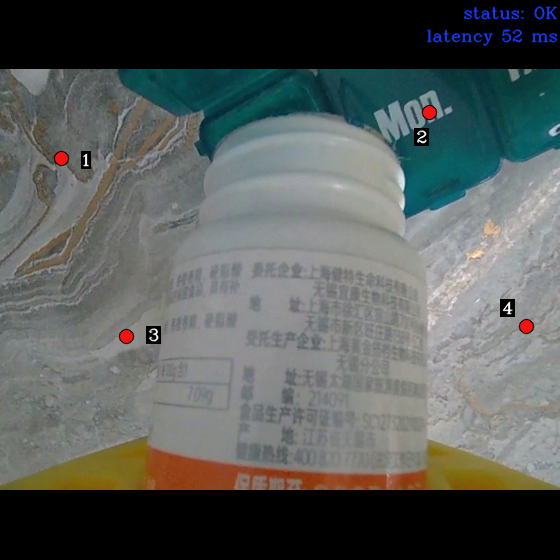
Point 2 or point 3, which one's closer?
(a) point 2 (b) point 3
a
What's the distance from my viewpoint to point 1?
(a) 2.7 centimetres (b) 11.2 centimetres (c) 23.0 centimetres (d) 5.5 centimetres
b
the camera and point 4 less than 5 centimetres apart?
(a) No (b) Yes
a
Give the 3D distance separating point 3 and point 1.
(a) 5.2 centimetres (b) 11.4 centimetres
a
